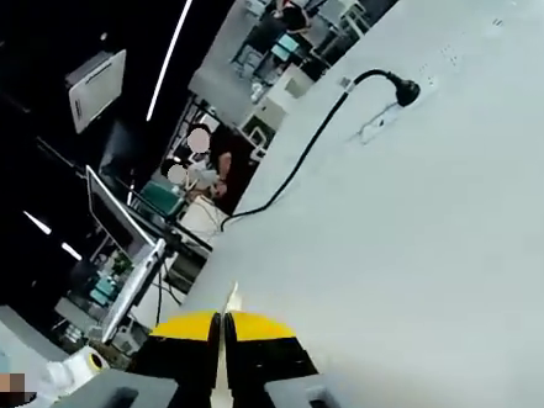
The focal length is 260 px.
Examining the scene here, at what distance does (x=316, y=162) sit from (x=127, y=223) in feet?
1.525

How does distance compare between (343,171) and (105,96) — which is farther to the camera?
(105,96)

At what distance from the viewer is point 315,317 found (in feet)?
0.677

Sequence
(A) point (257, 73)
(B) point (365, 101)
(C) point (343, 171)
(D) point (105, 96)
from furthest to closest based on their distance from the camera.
(A) point (257, 73) → (D) point (105, 96) → (B) point (365, 101) → (C) point (343, 171)

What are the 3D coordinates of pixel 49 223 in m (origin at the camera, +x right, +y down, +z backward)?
(-3.780, 0.393, -3.280)

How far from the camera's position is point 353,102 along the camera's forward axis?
442mm

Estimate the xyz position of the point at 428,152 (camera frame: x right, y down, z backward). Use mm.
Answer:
(146, -44, -205)

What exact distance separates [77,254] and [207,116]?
3814mm

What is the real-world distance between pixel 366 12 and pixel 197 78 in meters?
3.748

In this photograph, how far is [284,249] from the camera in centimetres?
33.6

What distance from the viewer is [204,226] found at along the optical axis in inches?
78.27

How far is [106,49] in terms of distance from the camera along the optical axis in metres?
2.265

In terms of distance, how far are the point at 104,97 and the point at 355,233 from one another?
3.602m

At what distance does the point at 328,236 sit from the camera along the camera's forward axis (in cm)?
27.2

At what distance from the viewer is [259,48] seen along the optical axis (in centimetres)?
333.5

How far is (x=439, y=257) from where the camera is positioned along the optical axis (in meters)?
0.143

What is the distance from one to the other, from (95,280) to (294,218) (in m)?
4.185

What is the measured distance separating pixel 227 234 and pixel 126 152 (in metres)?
1.558

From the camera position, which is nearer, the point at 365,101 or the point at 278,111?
the point at 365,101

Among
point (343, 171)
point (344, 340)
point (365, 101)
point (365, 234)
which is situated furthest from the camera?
point (365, 101)

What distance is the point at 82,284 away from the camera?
10.521ft

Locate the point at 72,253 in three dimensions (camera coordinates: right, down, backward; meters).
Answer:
(-3.471, 0.935, -3.549)
